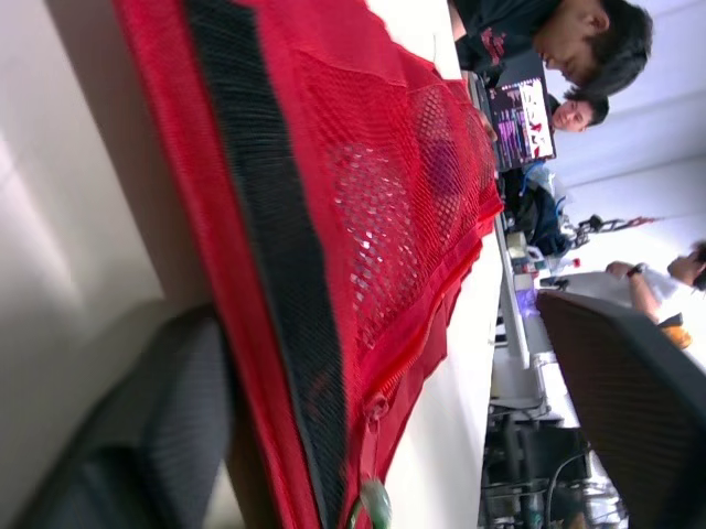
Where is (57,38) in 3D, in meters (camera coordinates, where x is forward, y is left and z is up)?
(0.074, 0.051, 0.040)

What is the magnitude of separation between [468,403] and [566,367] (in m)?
0.252

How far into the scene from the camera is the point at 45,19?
72mm

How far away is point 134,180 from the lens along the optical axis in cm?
8.2

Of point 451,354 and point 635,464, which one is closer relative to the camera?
point 635,464

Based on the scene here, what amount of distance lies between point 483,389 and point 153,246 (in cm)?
36.8

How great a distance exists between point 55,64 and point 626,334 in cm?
10.6

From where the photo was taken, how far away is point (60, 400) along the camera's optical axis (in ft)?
0.214

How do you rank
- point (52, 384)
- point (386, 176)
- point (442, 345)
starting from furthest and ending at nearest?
1. point (442, 345)
2. point (386, 176)
3. point (52, 384)

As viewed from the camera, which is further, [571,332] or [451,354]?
[451,354]

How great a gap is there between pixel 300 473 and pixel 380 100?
0.139 metres

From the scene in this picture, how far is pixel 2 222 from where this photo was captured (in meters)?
0.062

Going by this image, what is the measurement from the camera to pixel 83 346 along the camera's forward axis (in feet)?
0.229

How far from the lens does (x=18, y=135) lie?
66 mm

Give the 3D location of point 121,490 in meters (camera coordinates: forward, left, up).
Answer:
(0.065, 0.035, -0.034)

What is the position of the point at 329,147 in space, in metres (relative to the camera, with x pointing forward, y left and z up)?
(0.127, 0.008, 0.035)

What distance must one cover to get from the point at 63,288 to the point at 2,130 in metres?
0.025

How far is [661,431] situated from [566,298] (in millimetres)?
32

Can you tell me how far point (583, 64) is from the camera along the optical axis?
97.0 centimetres

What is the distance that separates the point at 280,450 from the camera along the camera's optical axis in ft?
0.279

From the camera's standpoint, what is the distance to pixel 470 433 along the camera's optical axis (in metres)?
0.313

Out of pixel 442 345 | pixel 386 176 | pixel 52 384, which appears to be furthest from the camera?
pixel 442 345
